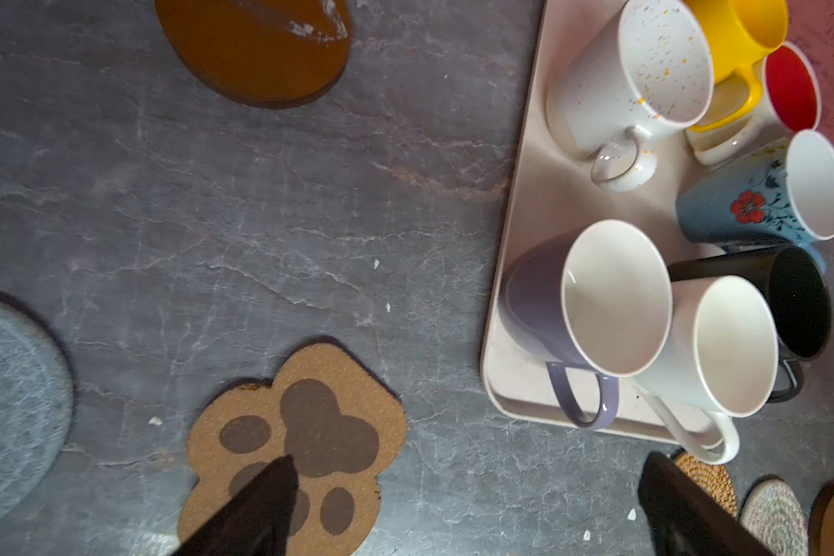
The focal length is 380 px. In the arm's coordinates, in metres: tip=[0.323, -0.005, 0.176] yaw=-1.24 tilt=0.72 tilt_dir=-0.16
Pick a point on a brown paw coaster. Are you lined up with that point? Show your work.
Brown paw coaster: pixel (326, 415)
Spot straight below the gripper: (368, 385)
Error right in the picture ≈ -0.025 m
Error up in the picture ≈ -0.016 m
Picture right, in the arm's axes = (cos(yaw), sin(yaw)) = (cos(-1.24), sin(-1.24)) = (0.325, -0.946)
Picture up, in the arm's axes = (-sin(yaw), cos(yaw)) = (0.946, 0.325)
Move = error right × picture right + error up × picture up = -0.025 × (0.325, -0.946) + (-0.016) × (0.946, 0.325) = (-0.023, 0.018) m
Goal = tip + move = (0.323, -0.005) + (-0.023, 0.018) = (0.300, 0.013) m
Length of the move = √((-0.023)² + 0.018²) = 0.029 m
Lined up (within 0.02 m)? 0.029 ≥ 0.02, so no
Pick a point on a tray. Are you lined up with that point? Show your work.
Tray: pixel (555, 198)
Spot straight below the gripper: (368, 385)
Error right in the picture ≈ 0.151 m
Error up in the picture ≈ 0.135 m
Picture right, in the arm's axes = (cos(yaw), sin(yaw)) = (cos(-1.24), sin(-1.24)) = (0.325, -0.946)
Picture up, in the arm's axes = (-sin(yaw), cos(yaw)) = (0.946, 0.325)
Move = error right × picture right + error up × picture up = 0.151 × (0.325, -0.946) + 0.135 × (0.946, 0.325) = (0.177, -0.099) m
Goal = tip + move = (0.323, -0.005) + (0.177, -0.099) = (0.500, -0.104) m
Length of the move = √(0.177² + (-0.099)²) = 0.203 m
Lined up (within 0.02 m)? 0.203 ≥ 0.02, so no
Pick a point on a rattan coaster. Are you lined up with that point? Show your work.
Rattan coaster: pixel (718, 480)
Spot straight below the gripper: (368, 385)
Error right in the picture ≈ 0.328 m
Error up in the picture ≈ -0.102 m
Picture right, in the arm's axes = (cos(yaw), sin(yaw)) = (cos(-1.24), sin(-1.24)) = (0.325, -0.946)
Picture up, in the arm's axes = (-sin(yaw), cos(yaw)) = (0.946, 0.325)
Move = error right × picture right + error up × picture up = 0.328 × (0.325, -0.946) + (-0.102) × (0.946, 0.325) = (0.010, -0.343) m
Goal = tip + move = (0.323, -0.005) + (0.010, -0.343) = (0.333, -0.348) m
Length of the move = √(0.010² + (-0.343)²) = 0.343 m
Lined up (within 0.02 m)? 0.343 ≥ 0.02, so no
